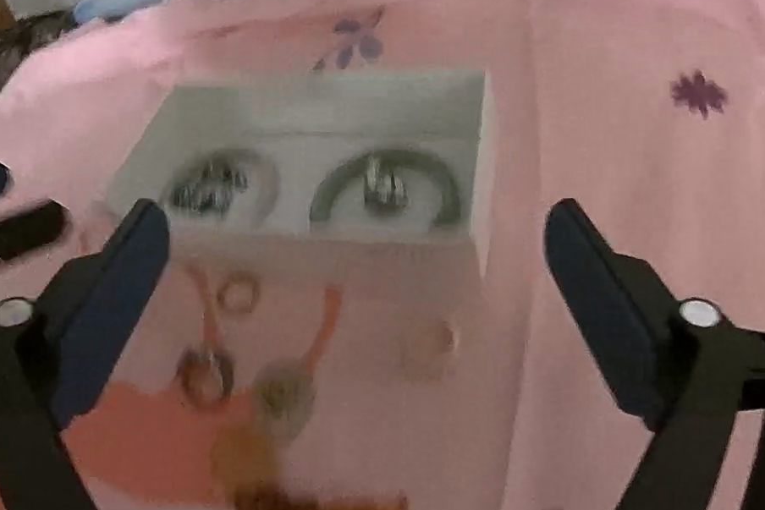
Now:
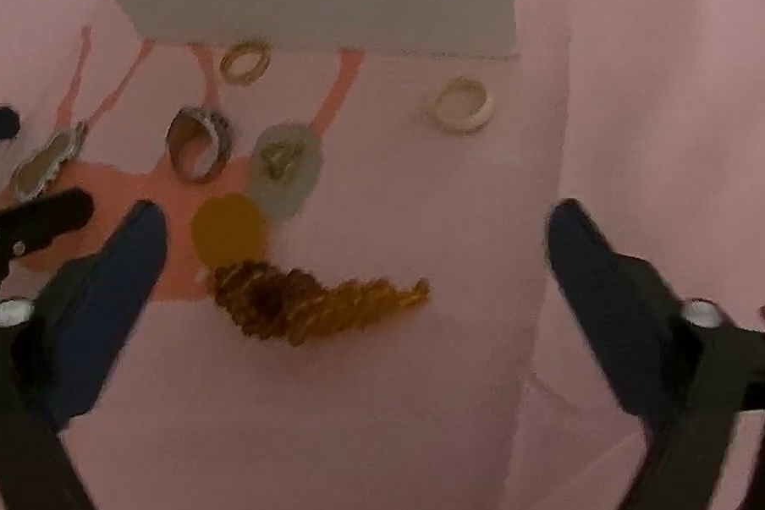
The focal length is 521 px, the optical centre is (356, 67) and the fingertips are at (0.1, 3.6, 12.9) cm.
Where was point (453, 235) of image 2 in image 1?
[426, 458]
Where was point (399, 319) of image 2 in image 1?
out of view
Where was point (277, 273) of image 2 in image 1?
[284, 492]
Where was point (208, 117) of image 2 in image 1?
[211, 356]
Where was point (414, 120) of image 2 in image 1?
[392, 358]
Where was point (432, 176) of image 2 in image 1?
[409, 408]
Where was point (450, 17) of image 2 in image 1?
[421, 272]
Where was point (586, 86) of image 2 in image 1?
[547, 307]
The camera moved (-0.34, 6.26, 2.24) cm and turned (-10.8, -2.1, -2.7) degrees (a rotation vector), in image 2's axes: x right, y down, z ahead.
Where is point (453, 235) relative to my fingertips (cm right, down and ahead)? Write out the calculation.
Same point in image 1: (426, 458)
Lens distortion: too large to triangulate
Depth ≈ 14.6 cm
Right of the camera ≈ 2.9 cm
Down from the camera ≈ 5.0 cm
From the fingertips = (right, down, depth) - fingertips = (2.9, 5.0, 14.6) - (0.1, 3.6, 12.9) = (2.8, 1.4, 1.7) cm
Between the fingers? maybe
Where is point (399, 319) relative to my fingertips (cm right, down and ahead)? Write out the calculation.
Same point in image 1: out of view, so can't triangulate
Depth ≈ 13.2 cm
Right of the camera ≈ 1.2 cm
Down from the camera ≈ 7.0 cm
From the fingertips = (right, down, depth) - fingertips = (1.2, 7.0, 13.2) - (0.1, 3.6, 12.9) = (1.1, 3.4, 0.3) cm
Between the fingers? no
